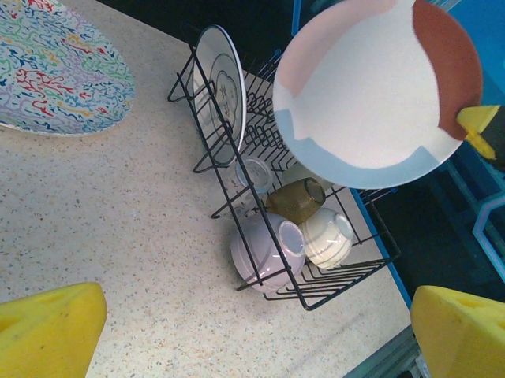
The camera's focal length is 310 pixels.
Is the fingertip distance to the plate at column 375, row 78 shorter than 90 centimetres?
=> Yes.
